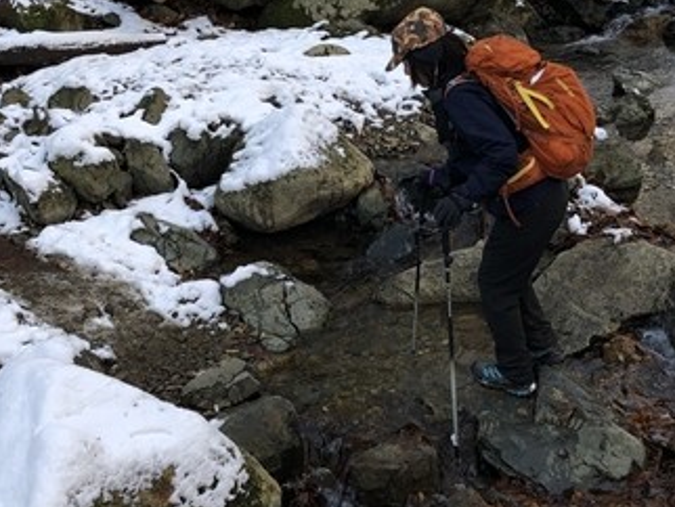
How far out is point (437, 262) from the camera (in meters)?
6.72

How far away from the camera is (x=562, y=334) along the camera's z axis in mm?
5827

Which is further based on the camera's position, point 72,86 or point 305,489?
point 72,86

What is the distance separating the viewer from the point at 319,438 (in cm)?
540

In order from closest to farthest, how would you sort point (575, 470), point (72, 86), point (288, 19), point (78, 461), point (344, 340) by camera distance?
1. point (78, 461)
2. point (575, 470)
3. point (344, 340)
4. point (72, 86)
5. point (288, 19)

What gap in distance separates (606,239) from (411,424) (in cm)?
229

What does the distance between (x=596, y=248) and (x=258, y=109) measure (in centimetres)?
328

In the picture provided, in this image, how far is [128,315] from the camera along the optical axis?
20.7ft

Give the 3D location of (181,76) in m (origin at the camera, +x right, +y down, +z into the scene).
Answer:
(-1.62, -1.84, 8.42)

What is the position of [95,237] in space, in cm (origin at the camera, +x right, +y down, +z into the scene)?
(-201, -14, 685)

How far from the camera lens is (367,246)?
716 cm

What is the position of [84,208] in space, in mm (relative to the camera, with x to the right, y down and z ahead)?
(-2215, -401, 7218)

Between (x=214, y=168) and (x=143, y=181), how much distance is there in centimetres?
65

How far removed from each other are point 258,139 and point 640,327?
138 inches

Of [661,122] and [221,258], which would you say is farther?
[661,122]

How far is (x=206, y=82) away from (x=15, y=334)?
358 centimetres

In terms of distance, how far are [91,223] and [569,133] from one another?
4.24m

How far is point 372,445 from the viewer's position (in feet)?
17.3

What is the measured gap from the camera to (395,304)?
6.47 m

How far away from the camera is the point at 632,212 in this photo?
7124 millimetres

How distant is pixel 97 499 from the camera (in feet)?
12.1

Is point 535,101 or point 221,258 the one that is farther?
point 221,258

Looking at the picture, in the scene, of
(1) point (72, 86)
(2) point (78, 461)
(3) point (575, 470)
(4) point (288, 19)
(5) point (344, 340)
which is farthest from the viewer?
(4) point (288, 19)
